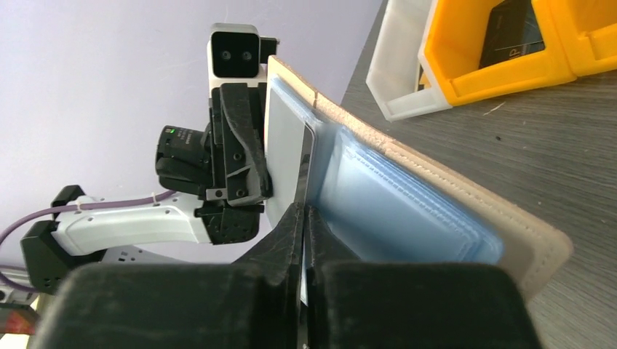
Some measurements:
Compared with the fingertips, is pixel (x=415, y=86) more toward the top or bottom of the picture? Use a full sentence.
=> Pixel (x=415, y=86) is nearer the top of the picture than the fingertips.
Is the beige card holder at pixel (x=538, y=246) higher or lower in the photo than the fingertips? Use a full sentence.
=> In the photo, the beige card holder at pixel (x=538, y=246) appears lower than the fingertips.
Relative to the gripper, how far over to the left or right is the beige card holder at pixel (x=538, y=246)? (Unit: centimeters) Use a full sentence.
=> Laterally, the beige card holder at pixel (x=538, y=246) lies away from the gripper tips by 6.0 cm to the right.
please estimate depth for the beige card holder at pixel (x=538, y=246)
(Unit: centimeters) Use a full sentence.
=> The z-distance from the camera to the beige card holder at pixel (x=538, y=246) is 7.7 cm.
